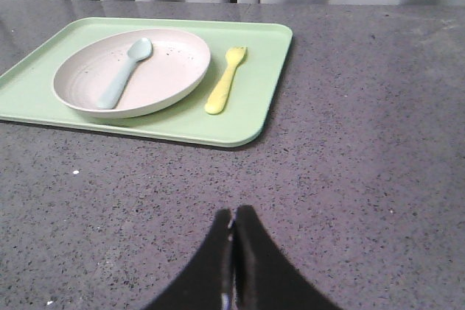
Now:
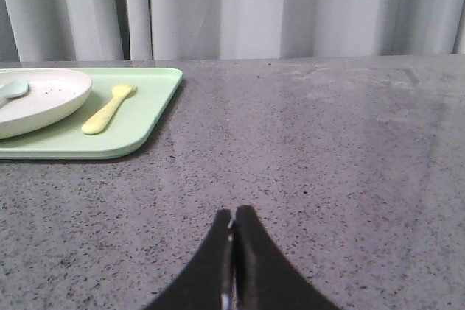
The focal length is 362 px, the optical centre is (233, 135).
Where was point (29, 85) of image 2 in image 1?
[152, 45]
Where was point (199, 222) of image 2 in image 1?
[312, 234]
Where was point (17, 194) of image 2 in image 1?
[162, 178]
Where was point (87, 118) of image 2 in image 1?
[207, 92]
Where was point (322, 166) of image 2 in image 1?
[435, 180]
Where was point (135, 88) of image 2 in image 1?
[247, 51]
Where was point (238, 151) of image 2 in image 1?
[349, 150]
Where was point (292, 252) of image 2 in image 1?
[396, 282]
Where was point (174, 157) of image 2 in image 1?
[287, 151]
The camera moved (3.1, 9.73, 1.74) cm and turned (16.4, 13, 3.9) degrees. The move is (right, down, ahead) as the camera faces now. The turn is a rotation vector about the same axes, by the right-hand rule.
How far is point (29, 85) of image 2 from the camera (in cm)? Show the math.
Match in image 1: (152, 45)
Lens distortion: small
Without the rotation = (152, 45) rotated by (-16.4, -13, -3.9) degrees = (60, 157)
Shift in y = 157 - 85 = 72 px
Pixels from centre = 157 - 135 = 22 px
Depth = (focal length × move down - pixels from centre × move ahead) / shift = (362 × 9.73 - 22 × 1.74) / 72 = (3522.26 - 38.28) / 72 = 3483.98 / 72 = 48.4 cm
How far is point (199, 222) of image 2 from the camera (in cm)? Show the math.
Match in image 1: (312, 234)
Lens distortion: small
Without the rotation = (312, 234) rotated by (-16.4, -13, -3.9) degrees = (244, 350)
Shift in y = 350 - 222 = 128 px
Pixels from centre = 350 - 135 = 215 px
Depth = (focal length × move down - pixels from centre × move ahead) / shift = (362 × 9.73 - 215 × 1.74) / 128 = (3522.26 - 374.1) / 128 = 3148.16 / 128 = 24.6 cm
